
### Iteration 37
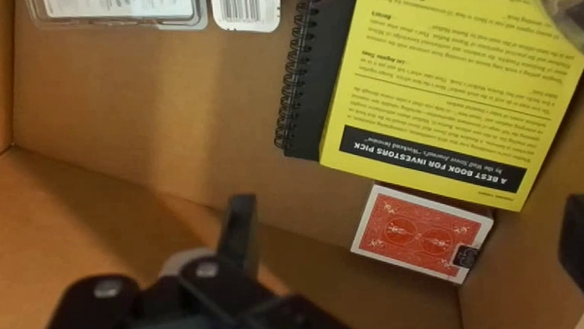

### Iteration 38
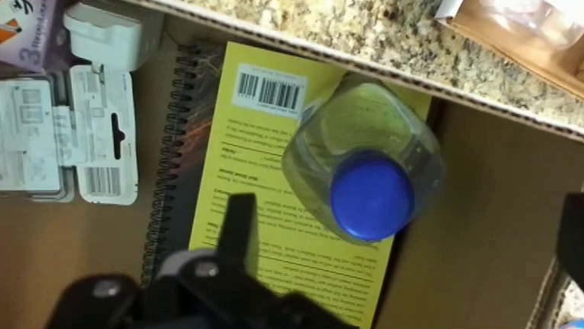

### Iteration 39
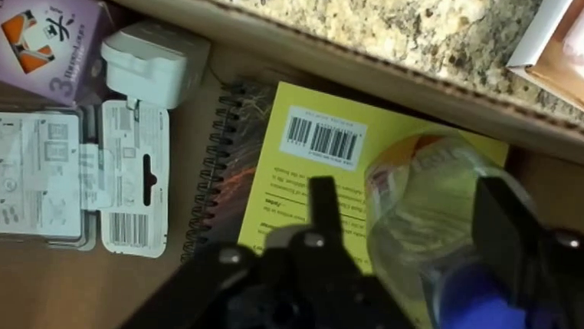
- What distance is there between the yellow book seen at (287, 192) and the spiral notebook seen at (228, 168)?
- approx. 5.3 cm
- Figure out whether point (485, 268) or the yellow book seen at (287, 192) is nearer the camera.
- point (485, 268)
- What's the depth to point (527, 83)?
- approx. 35.7 cm
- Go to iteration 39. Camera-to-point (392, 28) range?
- approx. 36.0 cm
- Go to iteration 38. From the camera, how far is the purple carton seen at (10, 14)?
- approx. 35.0 cm
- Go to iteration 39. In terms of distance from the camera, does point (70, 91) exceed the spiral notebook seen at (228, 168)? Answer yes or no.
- no
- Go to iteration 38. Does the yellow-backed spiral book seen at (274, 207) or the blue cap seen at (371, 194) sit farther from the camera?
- the yellow-backed spiral book
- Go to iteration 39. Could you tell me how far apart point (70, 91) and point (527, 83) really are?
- approx. 27.8 cm
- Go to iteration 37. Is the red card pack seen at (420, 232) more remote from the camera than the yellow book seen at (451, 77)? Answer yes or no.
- yes
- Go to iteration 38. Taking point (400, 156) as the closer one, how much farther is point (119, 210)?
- approx. 20.6 cm
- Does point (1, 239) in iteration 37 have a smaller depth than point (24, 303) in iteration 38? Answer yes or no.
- yes
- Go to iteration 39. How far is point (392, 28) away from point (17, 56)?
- approx. 22.4 cm
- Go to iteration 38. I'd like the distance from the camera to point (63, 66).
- approx. 38.2 cm
